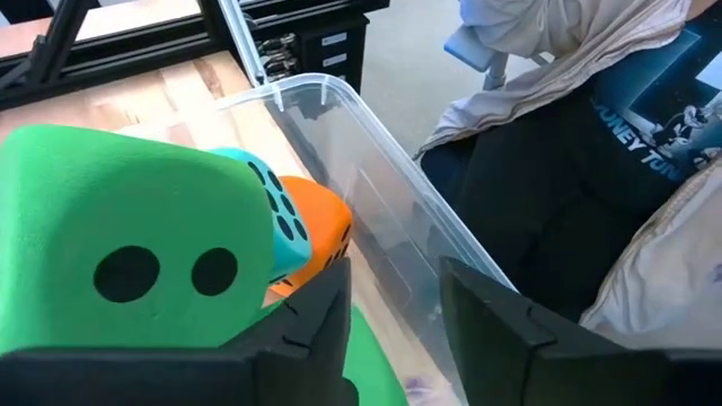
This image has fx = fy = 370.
L/R offset to the green die at pixel (125, 259) from the tips (millimeters)?
left by 78
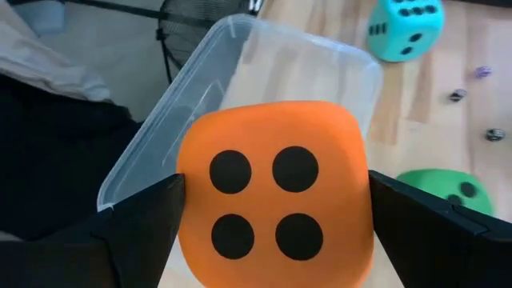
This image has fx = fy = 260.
L/R offset to the die at pixel (274, 211) from the tips (millimeters)?
left by 3
